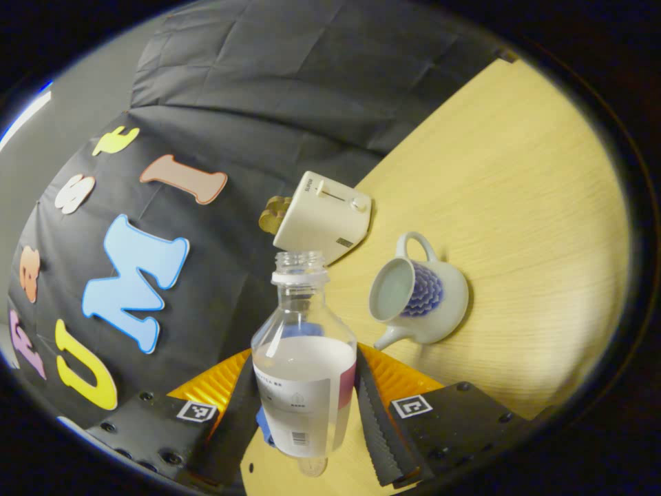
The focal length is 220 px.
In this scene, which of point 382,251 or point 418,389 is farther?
point 382,251

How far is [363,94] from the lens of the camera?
54.8 cm

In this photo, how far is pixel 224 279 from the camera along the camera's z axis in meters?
0.526

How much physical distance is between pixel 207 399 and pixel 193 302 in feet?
1.685

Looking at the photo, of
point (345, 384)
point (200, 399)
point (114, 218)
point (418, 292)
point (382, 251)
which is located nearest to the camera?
point (200, 399)

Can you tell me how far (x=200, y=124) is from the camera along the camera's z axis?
25.46 inches

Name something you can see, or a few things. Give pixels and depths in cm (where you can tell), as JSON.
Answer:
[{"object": "wooden table", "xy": [511, 193]}, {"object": "cream toaster", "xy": [325, 213], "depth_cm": 39.4}, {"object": "white teapot", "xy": [418, 293], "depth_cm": 14.4}]

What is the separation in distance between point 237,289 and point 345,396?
502 mm

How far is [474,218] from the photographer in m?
0.193

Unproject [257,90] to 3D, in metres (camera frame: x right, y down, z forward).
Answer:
(-0.240, -0.668, 0.582)

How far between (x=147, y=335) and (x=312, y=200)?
56.9cm

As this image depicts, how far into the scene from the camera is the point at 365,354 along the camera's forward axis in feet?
0.389

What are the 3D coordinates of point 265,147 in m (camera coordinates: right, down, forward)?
(-0.221, -0.412, 0.690)

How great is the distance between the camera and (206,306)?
0.483 metres

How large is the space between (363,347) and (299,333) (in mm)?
53

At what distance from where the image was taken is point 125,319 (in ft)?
1.211

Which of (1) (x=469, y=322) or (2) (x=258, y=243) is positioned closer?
(1) (x=469, y=322)

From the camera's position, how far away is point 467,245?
0.631 ft
